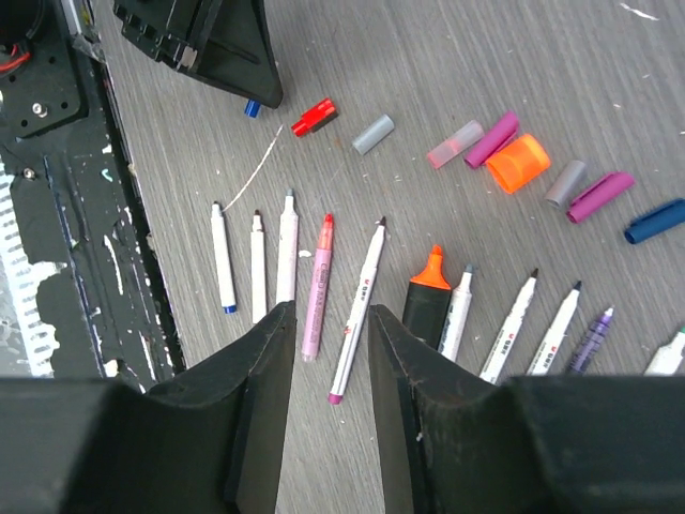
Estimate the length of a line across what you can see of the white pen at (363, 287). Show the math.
Physical span ~ 13.5 cm
Opposite edges: (333, 404), (382, 217)
Apparent span = sqrt((382 - 333)**2 + (404 - 217)**2) = 193 px
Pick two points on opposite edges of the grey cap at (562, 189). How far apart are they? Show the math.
Physical span ~ 3.2 cm
Opposite edges: (552, 204), (582, 162)
Apparent span = sqrt((582 - 552)**2 + (204 - 162)**2) = 52 px
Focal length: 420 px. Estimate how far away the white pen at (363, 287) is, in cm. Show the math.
Distance from the camera = focal length * physical span / apparent span = 420 * 13.5 / 193 = 29.4 cm
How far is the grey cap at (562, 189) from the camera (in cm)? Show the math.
Distance from the camera = focal length * physical span / apparent span = 420 * 3.2 / 52 = 25.8 cm
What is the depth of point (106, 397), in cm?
3.5
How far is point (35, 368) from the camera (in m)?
0.35
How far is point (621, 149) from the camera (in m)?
0.27
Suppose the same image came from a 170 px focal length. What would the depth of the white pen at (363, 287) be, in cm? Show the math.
Distance from the camera = focal length * physical span / apparent span = 170 * 13.5 / 193 = 11.9 cm
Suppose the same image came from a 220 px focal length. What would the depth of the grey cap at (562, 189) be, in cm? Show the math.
Distance from the camera = focal length * physical span / apparent span = 220 * 3.2 / 52 = 13.5 cm
